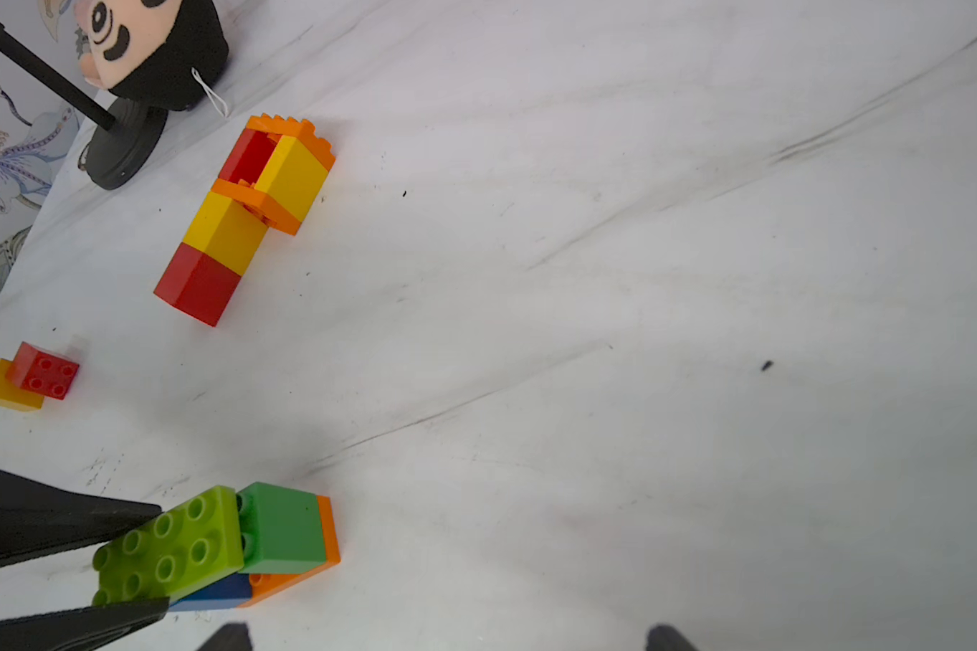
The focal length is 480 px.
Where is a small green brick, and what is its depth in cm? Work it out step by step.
Position in the image: (181, 550)
Edges: (99, 589), (238, 523)
Size in the image = sqrt((238 - 99)^2 + (589 - 523)^2) = 154 px
Actual size: about 5.8 cm
Distance = focal length * actual size / size in the image = 480 * 5.8 / 154 = 18.1 cm
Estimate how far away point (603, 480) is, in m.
0.186
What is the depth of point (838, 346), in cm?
16.3
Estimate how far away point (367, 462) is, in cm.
24.1
